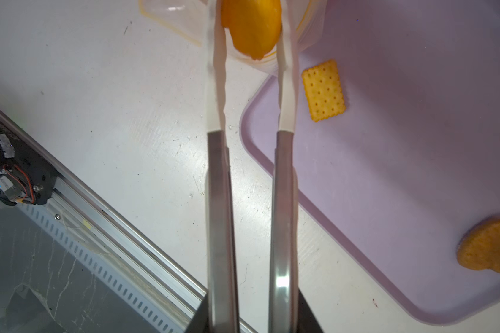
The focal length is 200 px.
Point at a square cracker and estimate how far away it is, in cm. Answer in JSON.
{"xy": [321, 78], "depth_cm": 19.4}
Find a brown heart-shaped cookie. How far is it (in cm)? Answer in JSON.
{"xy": [491, 247], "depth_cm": 19.2}
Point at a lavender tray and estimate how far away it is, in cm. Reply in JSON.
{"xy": [432, 156], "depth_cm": 19.6}
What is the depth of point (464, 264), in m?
0.203
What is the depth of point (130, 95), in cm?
25.6
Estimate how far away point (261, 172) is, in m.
0.239
